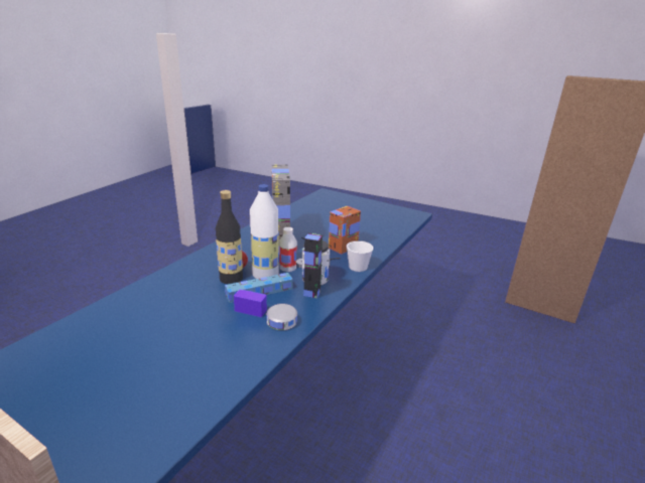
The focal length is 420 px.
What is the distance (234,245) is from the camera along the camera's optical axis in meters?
1.31

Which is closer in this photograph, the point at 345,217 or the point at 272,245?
the point at 272,245

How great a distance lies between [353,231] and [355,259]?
0.17 metres

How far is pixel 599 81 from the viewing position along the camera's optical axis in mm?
1855

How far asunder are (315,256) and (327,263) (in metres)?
0.11

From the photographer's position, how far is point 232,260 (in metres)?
1.33

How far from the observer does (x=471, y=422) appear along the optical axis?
1674 mm

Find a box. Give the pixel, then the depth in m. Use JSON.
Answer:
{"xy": [344, 228], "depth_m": 1.542}

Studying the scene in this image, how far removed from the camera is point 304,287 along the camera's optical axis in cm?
130.7

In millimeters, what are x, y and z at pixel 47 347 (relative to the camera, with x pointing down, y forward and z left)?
(268, 1070, 693)

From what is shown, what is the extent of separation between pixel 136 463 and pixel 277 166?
1064 mm

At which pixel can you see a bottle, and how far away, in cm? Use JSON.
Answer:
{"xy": [229, 243], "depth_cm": 130.2}

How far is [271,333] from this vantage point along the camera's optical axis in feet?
3.78

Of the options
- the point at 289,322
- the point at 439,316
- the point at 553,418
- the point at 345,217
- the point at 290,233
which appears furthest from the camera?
the point at 439,316

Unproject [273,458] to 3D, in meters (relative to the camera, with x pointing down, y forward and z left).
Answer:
(0.769, 1.501, 0.173)

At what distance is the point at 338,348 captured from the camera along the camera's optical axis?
203.8 cm

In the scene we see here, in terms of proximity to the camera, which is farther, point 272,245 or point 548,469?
point 548,469

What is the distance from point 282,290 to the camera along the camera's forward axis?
133.8 cm

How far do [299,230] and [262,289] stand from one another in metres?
0.50
